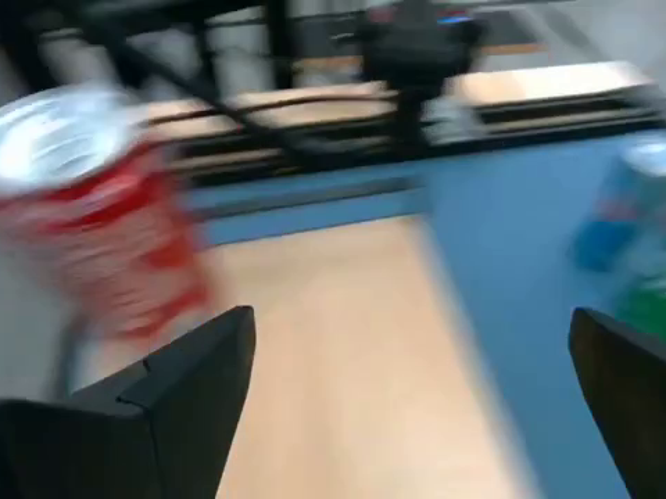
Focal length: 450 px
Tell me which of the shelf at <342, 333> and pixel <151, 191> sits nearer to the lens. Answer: It looks like pixel <151, 191> is nearer.
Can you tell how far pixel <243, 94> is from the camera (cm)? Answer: Somewhere near 64.7 centimeters.
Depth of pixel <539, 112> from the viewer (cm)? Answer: About 60.0 centimeters.
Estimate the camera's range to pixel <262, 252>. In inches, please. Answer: Depth: 11.2 inches.
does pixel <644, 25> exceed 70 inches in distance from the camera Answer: Yes.
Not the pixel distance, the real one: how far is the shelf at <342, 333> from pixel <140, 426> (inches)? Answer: About 7.4 inches.
